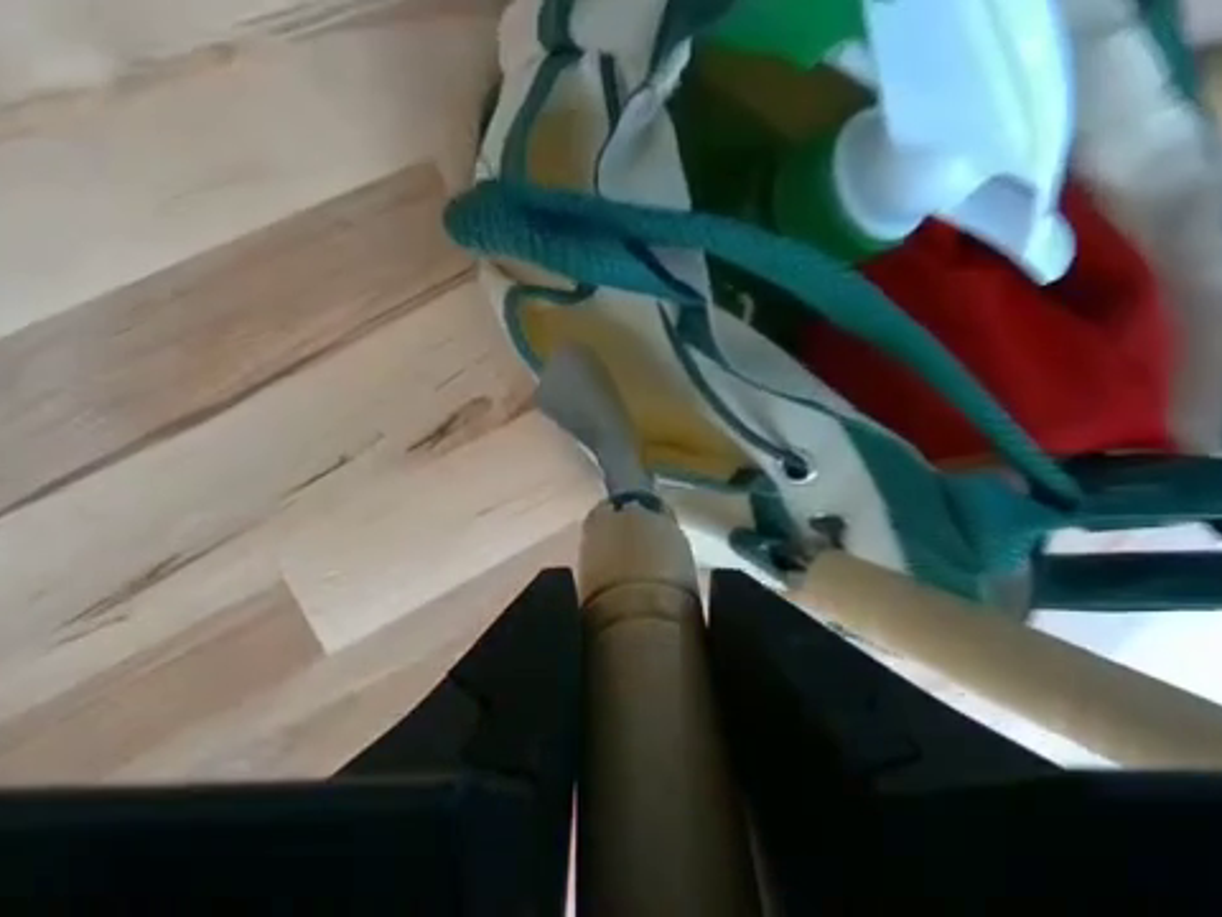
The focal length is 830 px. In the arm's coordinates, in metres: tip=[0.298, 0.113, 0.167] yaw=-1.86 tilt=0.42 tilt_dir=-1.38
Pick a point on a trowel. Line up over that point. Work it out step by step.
Trowel: pixel (635, 551)
Spot straight below the gripper: (404, 428)
Offset right in the picture: about -0.004 m
Offset up in the picture: about 0.008 m (measured in the arm's xy plane; from this camera angle, the point appears below the landing spot)
Picture right, in the arm's axes = (cos(yaw), sin(yaw)) = (cos(-1.86), sin(-1.86)) = (-0.285, -0.958)
Picture up, in the arm's axes = (-sin(yaw), cos(yaw)) = (0.958, -0.285)
Move = offset right * picture right + offset up * picture up = -0.004 * (-0.285, -0.958) + 0.008 * (0.958, -0.285) = (0.009, 0.002) m
New position = tip + move = (0.298, 0.113) + (0.009, 0.002) = (0.307, 0.115) m
Distance to move = sqrt(0.009^2 + 0.002^2) = 0.009 m
Lined up before the move (within 0.02 m)? 0.009 < 0.02, so yes
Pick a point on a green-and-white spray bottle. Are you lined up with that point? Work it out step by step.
Green-and-white spray bottle: pixel (940, 115)
Spot straight below the gripper: (404, 428)
Offset right in the picture: about 0.072 m
Offset up in the picture: about 0.074 m
Picture right, in the arm's axes = (cos(yaw), sin(yaw)) = (cos(-1.86), sin(-1.86)) = (-0.285, -0.958)
Picture up, in the arm's axes = (-sin(yaw), cos(yaw)) = (0.958, -0.285)
Move = offset right * picture right + offset up * picture up = 0.072 * (-0.285, -0.958) + 0.074 * (0.958, -0.285) = (0.050, -0.090) m
New position = tip + move = (0.298, 0.113) + (0.050, -0.090) = (0.348, 0.023) m
Distance to move = sqrt(0.050^2 + (-0.090)^2) = 0.103 m
Lined up (within 0.02 m)? 0.103 >= 0.02, so no
